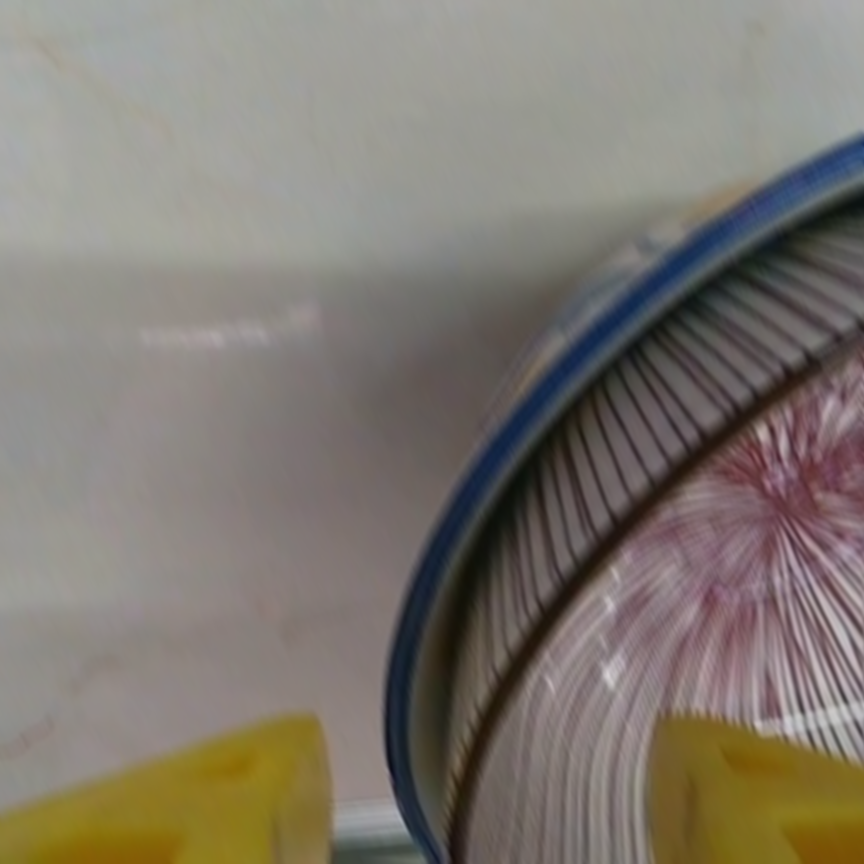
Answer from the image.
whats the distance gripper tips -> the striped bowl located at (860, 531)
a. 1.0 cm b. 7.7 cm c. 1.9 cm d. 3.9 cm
b.
